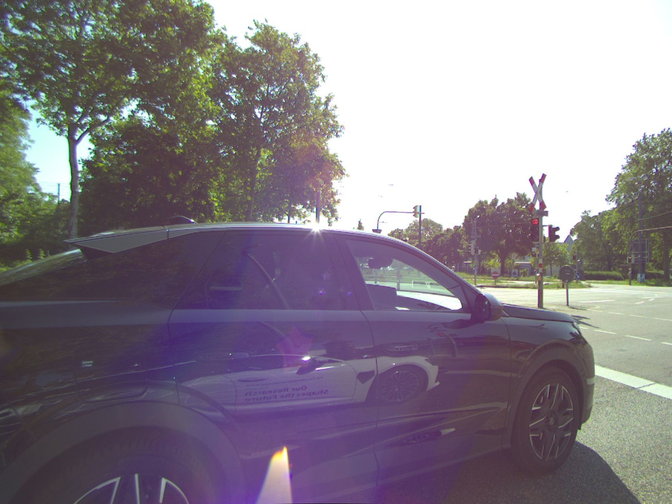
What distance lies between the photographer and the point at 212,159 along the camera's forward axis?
79.0 ft

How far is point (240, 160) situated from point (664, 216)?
5026 centimetres

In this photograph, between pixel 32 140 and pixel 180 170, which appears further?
pixel 180 170

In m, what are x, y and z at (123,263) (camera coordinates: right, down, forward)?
(-0.90, 0.05, 1.73)

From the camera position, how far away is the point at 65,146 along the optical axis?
617 inches

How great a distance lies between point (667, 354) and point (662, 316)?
623cm

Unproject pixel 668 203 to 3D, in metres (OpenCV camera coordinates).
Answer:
(39.02, -5.52, 49.37)

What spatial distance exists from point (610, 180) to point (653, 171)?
491cm

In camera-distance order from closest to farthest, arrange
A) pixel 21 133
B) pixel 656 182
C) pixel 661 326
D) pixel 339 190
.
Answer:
pixel 661 326 → pixel 21 133 → pixel 339 190 → pixel 656 182

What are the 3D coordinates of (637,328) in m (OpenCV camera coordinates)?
(6.68, 1.63, 9.30)

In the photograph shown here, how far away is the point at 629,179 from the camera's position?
173 feet

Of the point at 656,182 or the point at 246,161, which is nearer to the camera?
the point at 246,161

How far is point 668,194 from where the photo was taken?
155ft

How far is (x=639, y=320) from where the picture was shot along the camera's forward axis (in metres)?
10.7

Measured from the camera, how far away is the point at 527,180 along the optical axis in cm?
1483

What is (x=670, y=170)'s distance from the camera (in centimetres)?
5050

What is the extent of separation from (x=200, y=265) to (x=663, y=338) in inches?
378

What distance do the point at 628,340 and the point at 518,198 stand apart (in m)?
62.8

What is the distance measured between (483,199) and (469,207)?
2.98m

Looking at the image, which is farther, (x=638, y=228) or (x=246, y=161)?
(x=638, y=228)

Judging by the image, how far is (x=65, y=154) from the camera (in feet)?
52.1

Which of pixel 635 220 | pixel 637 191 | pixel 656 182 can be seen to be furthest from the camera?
pixel 637 191

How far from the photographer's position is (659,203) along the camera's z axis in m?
47.9
